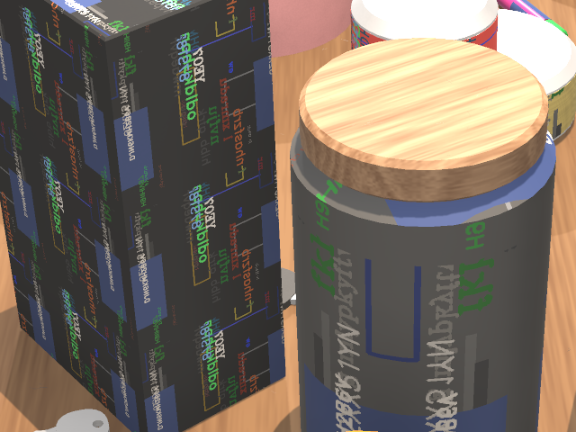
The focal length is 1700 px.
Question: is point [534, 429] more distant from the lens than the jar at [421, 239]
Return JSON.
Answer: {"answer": true}

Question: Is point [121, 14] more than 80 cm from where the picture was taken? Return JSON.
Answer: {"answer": false}

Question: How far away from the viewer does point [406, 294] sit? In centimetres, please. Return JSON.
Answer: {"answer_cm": 52.0}

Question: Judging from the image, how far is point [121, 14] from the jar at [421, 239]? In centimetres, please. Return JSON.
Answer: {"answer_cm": 11.8}

